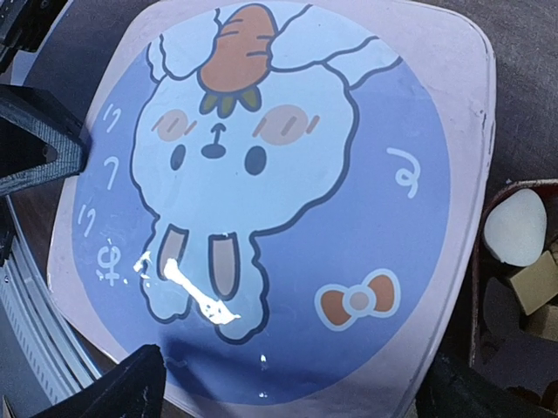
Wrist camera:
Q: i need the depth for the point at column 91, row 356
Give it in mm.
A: 198 mm
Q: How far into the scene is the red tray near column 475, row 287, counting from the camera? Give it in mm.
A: 103 mm
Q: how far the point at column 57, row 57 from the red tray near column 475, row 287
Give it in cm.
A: 52.3 cm
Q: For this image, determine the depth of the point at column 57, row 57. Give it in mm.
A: 307 mm
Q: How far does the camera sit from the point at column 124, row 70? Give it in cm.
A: 12.0 cm
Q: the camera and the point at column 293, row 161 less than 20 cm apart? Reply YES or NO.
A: YES
